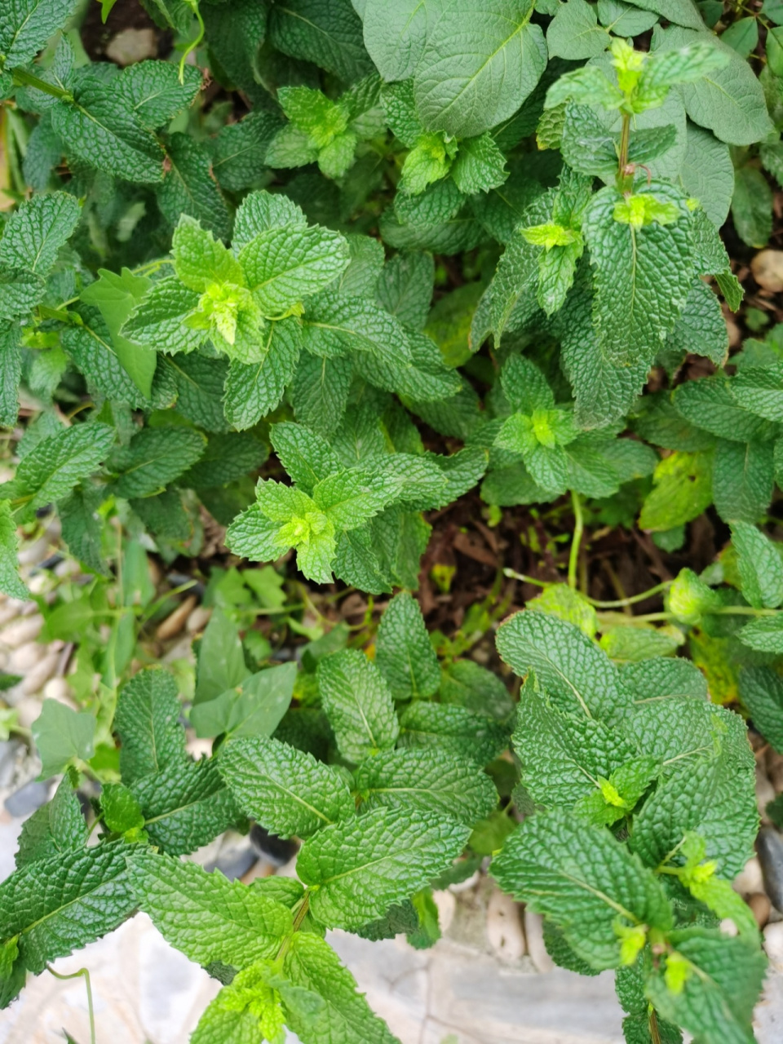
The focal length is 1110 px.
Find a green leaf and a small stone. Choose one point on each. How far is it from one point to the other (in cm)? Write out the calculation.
Green leaf: pixel (637, 272), depth ≈ 30.3 cm
Small stone: pixel (504, 927), depth ≈ 42.7 cm
Offset in the image plane ≈ 22.6 cm
Depth offset = 42.7 - 30.3 = 12.4 cm
Straight-line distance = √(offset in the image plane² + depth offset²) = √(22.6² + 12.4²) = 25.8 cm
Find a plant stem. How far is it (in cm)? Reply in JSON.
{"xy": [575, 539], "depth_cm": 43.7}
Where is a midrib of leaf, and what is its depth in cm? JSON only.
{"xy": [491, 59], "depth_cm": 33.2}
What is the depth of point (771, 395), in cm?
36.3
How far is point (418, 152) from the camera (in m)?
0.351
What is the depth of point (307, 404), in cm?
36.1
